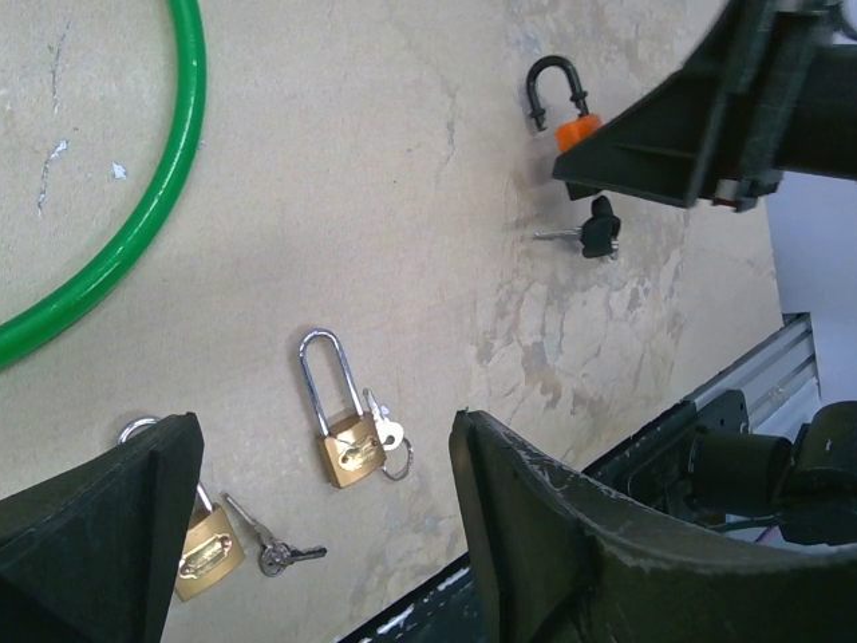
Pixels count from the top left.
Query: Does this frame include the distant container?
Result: no
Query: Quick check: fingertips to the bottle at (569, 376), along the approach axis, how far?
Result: I don't see the bottle anywhere in the frame.
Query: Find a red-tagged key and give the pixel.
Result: I can't find the red-tagged key in this picture.
